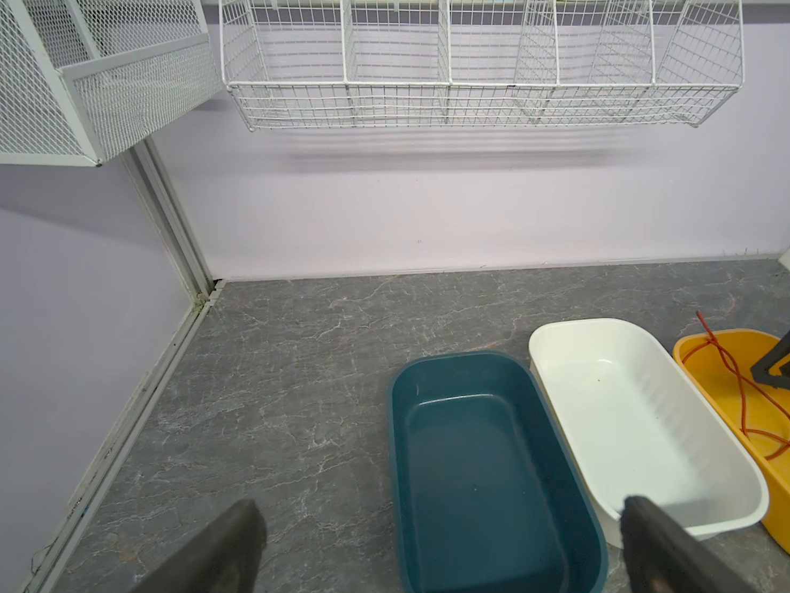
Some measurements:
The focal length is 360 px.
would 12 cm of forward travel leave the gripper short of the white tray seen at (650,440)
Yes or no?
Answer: Yes
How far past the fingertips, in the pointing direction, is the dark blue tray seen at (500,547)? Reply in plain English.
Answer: The along-axis distance from the fingertips to the dark blue tray seen at (500,547) works out to 14.8 cm.
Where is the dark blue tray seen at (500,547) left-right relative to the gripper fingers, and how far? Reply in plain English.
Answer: The side offset from the fingertips to the dark blue tray seen at (500,547) works out to 6.4 cm to the right.
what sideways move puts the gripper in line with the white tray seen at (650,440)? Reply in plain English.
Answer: Laterally, the white tray seen at (650,440) lies away from the gripper tips by 25.5 cm to the right.
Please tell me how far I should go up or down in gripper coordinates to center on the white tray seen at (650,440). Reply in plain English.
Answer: The up/down offset of the white tray seen at (650,440) from the tool axis, in the gripper frame, is 22.1 cm down.
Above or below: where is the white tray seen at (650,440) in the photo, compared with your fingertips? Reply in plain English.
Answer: The white tray seen at (650,440) appears above the fingertips in the photo.
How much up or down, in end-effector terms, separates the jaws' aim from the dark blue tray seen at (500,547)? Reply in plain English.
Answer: Measured in the wrist cam image, the dark blue tray seen at (500,547)'s vertical distance from the end effector's aim line is 24.2 cm down.
